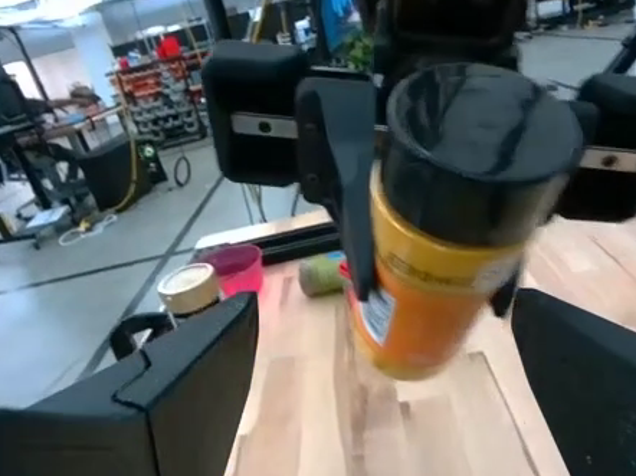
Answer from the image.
What do the fingertips have to move, sideways, up/down and forward/back, to reach the black lid near (485, 150)? Report lengths in cm. Roughly is fine. right 2, up 4 and forward 0
